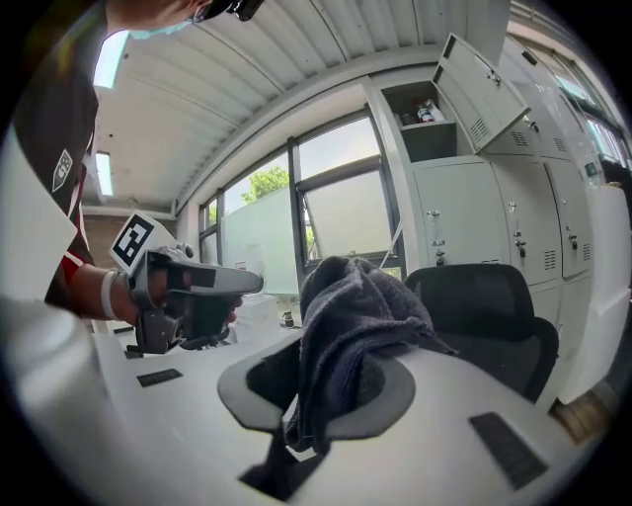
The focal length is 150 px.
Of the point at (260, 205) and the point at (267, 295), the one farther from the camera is the point at (260, 205).
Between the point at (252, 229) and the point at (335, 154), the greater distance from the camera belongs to the point at (252, 229).
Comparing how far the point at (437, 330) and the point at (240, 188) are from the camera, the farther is the point at (240, 188).
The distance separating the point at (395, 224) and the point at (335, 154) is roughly 1.0 m.
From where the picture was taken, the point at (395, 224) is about 1.1 m away.
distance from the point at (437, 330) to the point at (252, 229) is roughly 2.1 m
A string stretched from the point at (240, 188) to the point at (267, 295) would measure 1.8 m.
